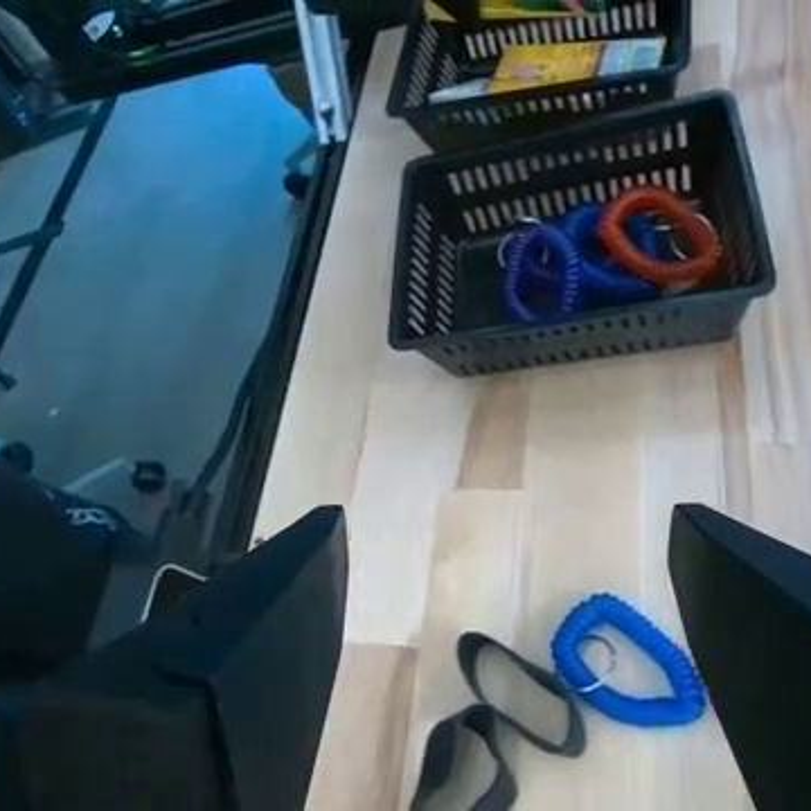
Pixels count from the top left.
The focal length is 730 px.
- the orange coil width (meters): 0.056
